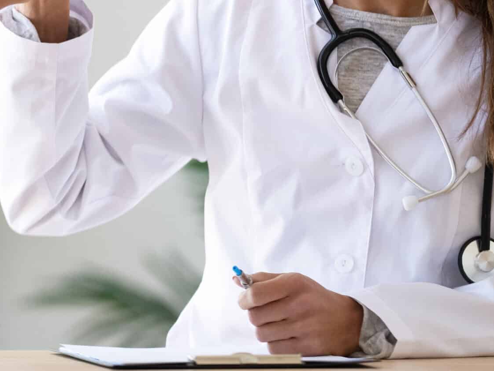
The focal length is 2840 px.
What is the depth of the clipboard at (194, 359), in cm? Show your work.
Opposite edges: (61, 355), (357, 367)
True span ≈ 25.9 cm
Span in pixels = √((357 - 61)² + (367 - 355)²) = 296 px
Distance = focal length · true span / span in pixels = 2840 · 25.9 / 296 = 248.5 cm
